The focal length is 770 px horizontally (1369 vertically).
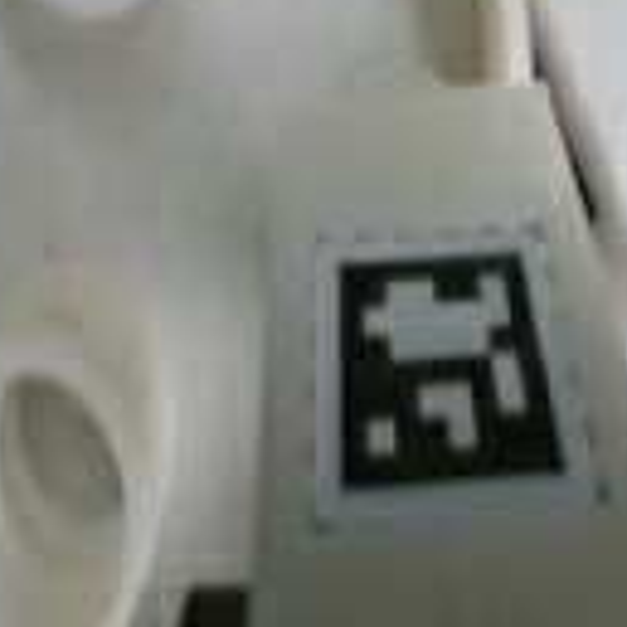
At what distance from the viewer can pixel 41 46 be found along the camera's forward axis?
0.416 feet

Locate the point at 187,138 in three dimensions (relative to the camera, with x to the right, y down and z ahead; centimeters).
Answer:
(-2.1, -1.6, 12.9)

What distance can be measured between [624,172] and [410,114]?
3.4 centimetres

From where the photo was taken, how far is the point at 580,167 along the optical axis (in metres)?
0.114

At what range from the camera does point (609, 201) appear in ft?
0.365

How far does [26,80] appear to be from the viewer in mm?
128

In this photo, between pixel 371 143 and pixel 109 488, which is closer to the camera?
pixel 371 143

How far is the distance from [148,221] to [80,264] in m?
0.012

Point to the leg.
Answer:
(459, 381)

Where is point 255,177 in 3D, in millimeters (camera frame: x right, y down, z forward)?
(-10, -13, 129)

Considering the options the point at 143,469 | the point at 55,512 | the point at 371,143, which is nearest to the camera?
the point at 371,143

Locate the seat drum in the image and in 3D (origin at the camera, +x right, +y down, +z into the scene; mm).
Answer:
[191,187], at (-20, -12, 130)

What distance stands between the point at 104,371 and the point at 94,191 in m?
0.021

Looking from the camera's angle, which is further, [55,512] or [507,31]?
[55,512]

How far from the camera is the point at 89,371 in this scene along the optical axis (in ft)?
0.382

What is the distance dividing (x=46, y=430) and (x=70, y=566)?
1.5cm

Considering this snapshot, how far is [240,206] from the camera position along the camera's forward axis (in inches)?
5.12

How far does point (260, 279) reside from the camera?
0.432 feet

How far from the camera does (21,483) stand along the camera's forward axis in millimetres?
139
